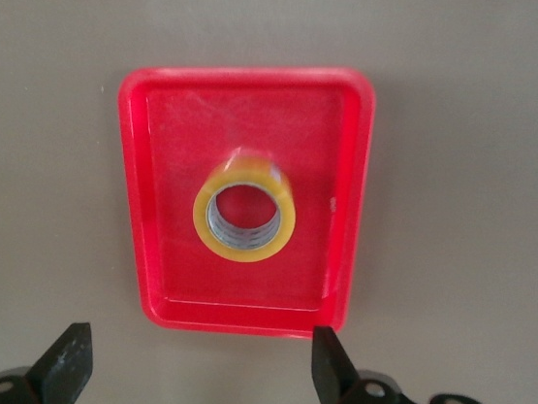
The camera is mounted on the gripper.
How far is the tray seen at [354, 157] from the end effector fingertips? Use m. Return JSON.
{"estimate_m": 0.297}
Is the tape seen at [244, 218] less than 0.1 m from the gripper's fingertips? Return JSON.
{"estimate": false}
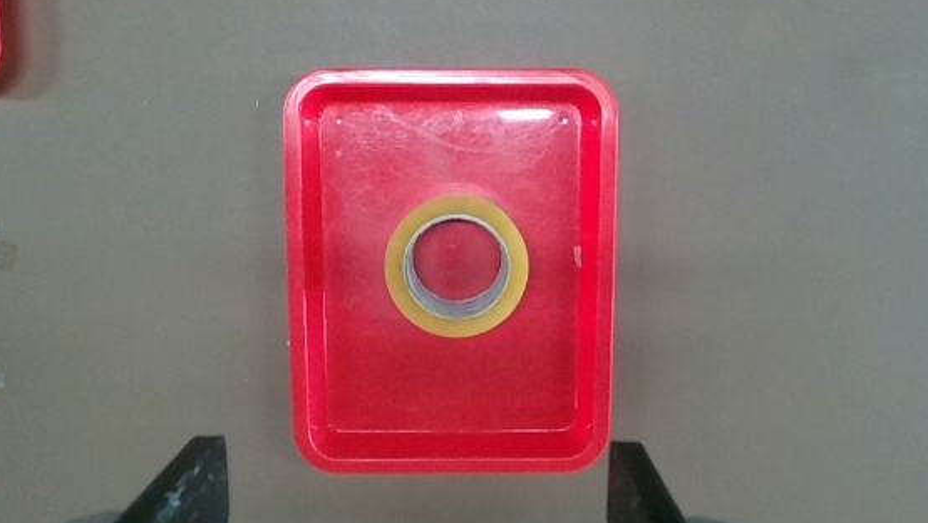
How far is the tray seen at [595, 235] from the end effector fingertips? Use m. Return JSON.
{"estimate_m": 0.393}
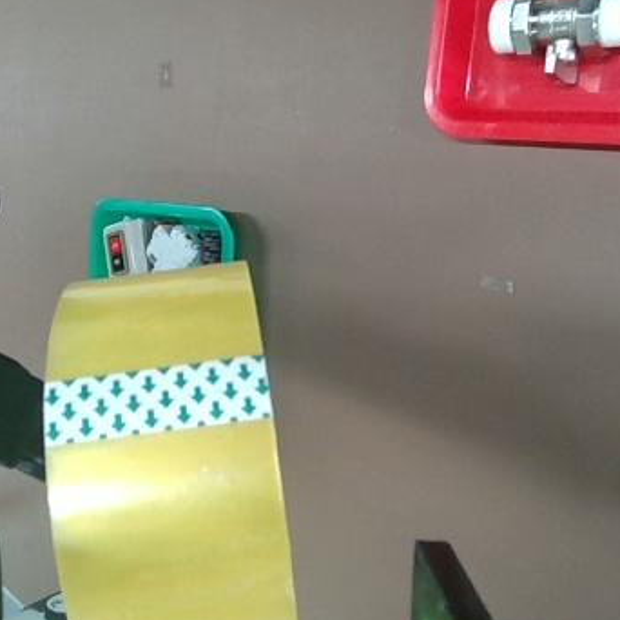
How far is the tape from the end effector fingertips? Use m. Return JSON.
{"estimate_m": 0.028}
